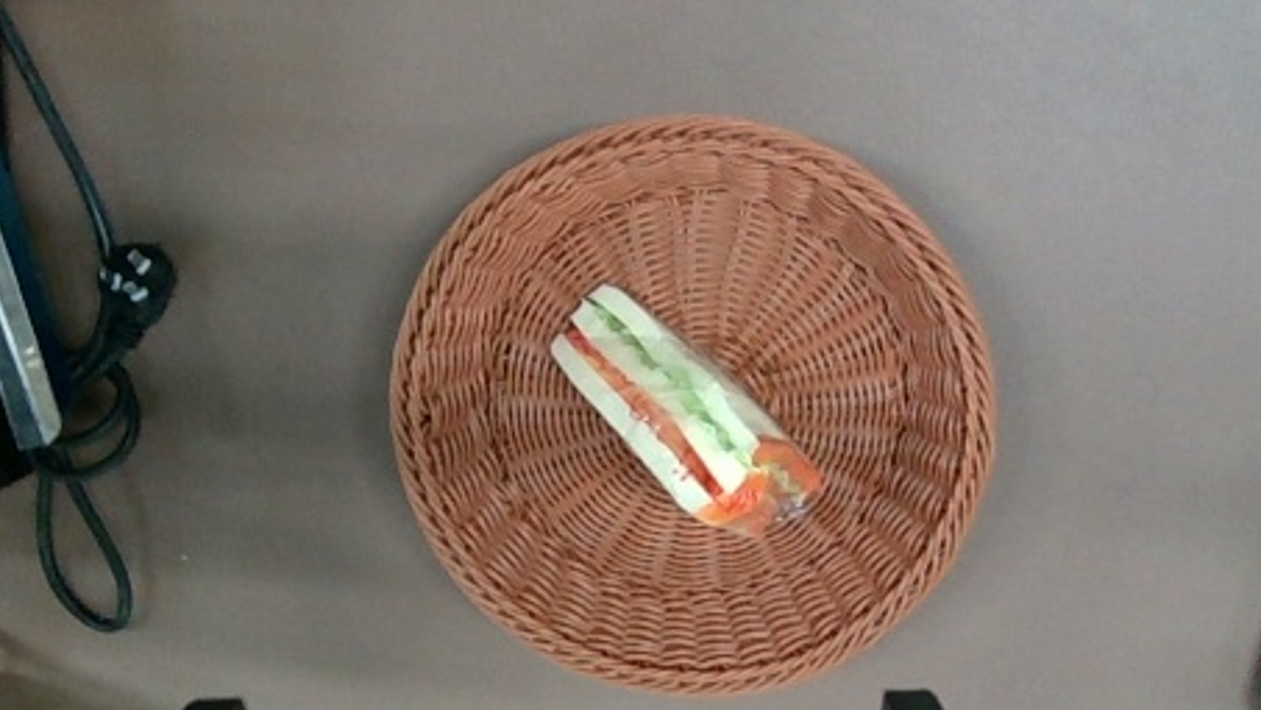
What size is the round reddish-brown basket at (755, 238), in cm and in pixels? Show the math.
True size ~ 29.4 cm
Opposite edges: (391, 405), (992, 405)
Apparent size = 992 - 391 = 601 px
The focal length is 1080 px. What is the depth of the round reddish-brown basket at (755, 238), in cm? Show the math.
Depth = focal length * true size / apparent size = 1080 * 29.4 / 601 = 52.8 cm
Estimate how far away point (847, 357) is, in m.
0.560
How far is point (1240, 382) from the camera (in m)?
0.569
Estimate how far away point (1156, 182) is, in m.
0.545
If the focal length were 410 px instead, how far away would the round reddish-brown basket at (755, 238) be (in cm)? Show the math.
Depth = focal length * true size / apparent size = 410 * 29.4 / 601 = 20.1 cm
